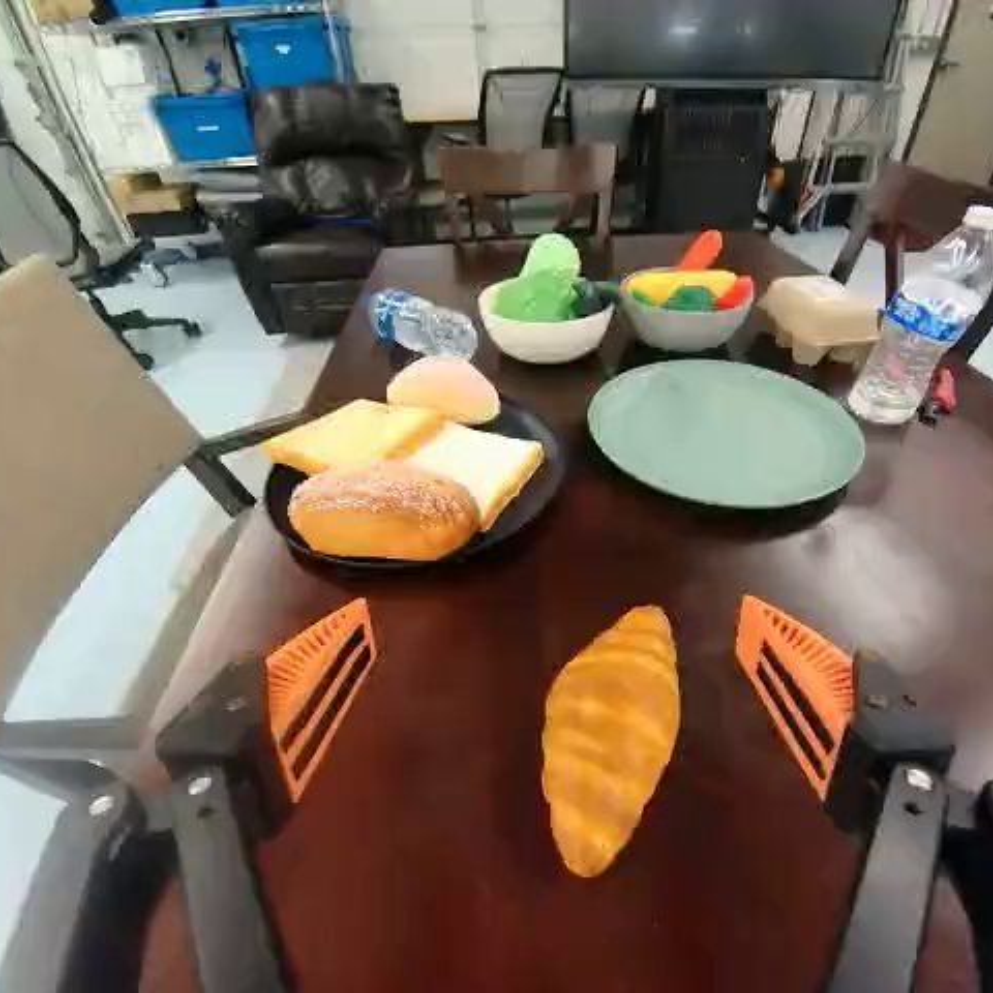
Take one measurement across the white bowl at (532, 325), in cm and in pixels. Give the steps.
Actual span: about 14.2 cm
Edges: (481, 314), (600, 340)
Span in the image = sqrt((600 - 481)^2 + (340 - 314)^2) = 122 px
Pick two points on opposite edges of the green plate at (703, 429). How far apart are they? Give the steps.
Actual span: about 25.2 cm
Edges: (589, 406), (861, 461)
Span in the image = sqrt((861 - 589)^2 + (461 - 406)^2) = 278 px
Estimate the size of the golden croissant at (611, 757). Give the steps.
Actual span: about 11.0 cm
Edges: (611, 627), (611, 861)
Span in the image = 861 - 627 = 234 px
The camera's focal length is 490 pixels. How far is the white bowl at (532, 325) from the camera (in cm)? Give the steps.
Distance from the camera = focal length * actual span / span in the image = 490 * 14.2 / 122 = 57.0 cm
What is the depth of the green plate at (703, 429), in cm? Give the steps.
Distance from the camera = focal length * actual span / span in the image = 490 * 25.2 / 278 = 44.4 cm
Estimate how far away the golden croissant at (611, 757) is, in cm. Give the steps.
Distance from the camera = focal length * actual span / span in the image = 490 * 11.0 / 234 = 23.0 cm
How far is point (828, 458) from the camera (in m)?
0.45
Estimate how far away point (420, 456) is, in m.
0.43
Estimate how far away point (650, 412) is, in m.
0.51
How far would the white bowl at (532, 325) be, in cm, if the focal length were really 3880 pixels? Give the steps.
Distance from the camera = focal length * actual span / span in the image = 3880 * 14.2 / 122 = 451.6 cm
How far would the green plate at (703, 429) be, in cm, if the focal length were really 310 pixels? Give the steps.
Distance from the camera = focal length * actual span / span in the image = 310 * 25.2 / 278 = 28.1 cm
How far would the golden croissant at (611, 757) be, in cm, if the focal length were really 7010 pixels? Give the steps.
Distance from the camera = focal length * actual span / span in the image = 7010 * 11.0 / 234 = 329.5 cm
